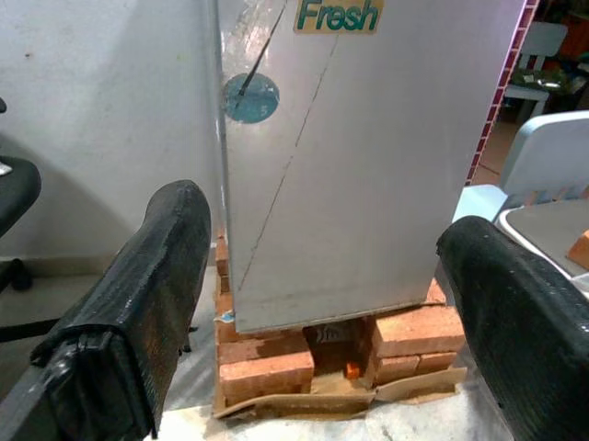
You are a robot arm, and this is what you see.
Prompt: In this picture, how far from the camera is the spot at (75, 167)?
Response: I'd estimate 96.7 cm.

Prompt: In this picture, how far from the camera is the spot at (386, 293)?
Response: I'd estimate 78.6 cm.

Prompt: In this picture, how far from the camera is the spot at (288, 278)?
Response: I'd estimate 69.1 cm.

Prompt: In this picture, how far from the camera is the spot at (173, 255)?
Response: I'd estimate 7.2 cm.

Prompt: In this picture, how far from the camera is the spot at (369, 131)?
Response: I'd estimate 56.0 cm.

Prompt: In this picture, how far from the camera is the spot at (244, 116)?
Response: I'd estimate 50.3 cm.

